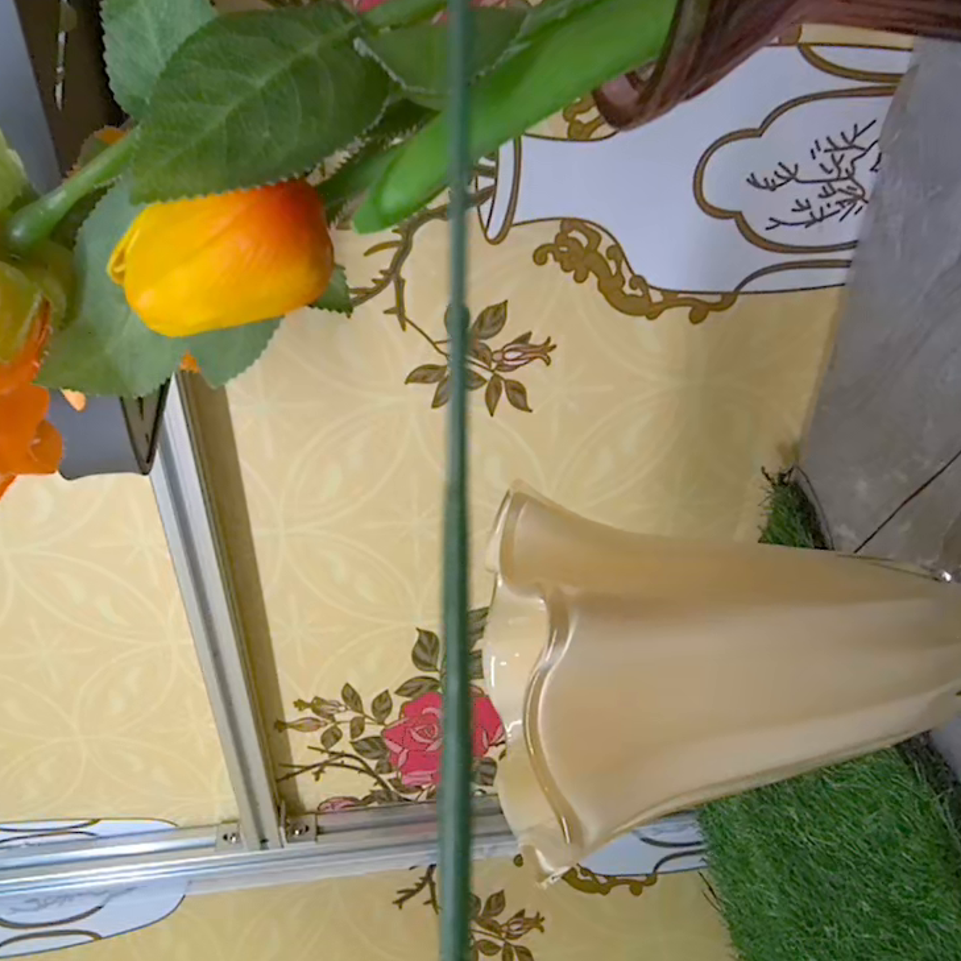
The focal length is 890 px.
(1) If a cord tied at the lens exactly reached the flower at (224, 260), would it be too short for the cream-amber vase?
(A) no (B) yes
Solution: (B) yes
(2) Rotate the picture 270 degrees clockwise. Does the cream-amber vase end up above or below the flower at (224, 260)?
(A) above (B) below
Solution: (A) above
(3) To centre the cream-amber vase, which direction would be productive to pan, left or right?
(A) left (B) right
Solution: (B) right
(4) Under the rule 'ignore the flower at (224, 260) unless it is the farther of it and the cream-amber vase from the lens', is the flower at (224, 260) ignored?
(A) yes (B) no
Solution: (A) yes
